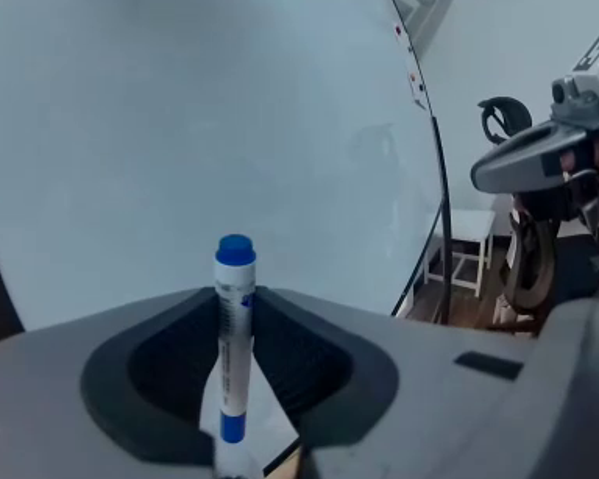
Question: From the point at (264, 200), how far is the blue cap @ (234, 248)? Reply in plain English.
Answer: They're about 9.3 cm apart.

Question: i need the depth for the blue cap @ (234, 248)
Reply in plain English.
Answer: Around 9.3 cm.

Question: Which one is closer to the lens, the point at (446, 142) or the point at (33, 295), in this image? Reply in plain English.
Answer: The point at (33, 295) is closer.

Question: camera to the point at (276, 219) distance pls
Reply in plain English.
Answer: It's 19.3 cm away.

Question: From where the camera stands, is the point at (41, 275) or the point at (264, 200) closer? Reply in plain English.
Answer: The point at (41, 275), I think.

Question: Do you think the point at (386, 131) or the point at (100, 134) is closer to the camera? Reply in plain English.
Answer: The point at (100, 134) is nearer the lens.

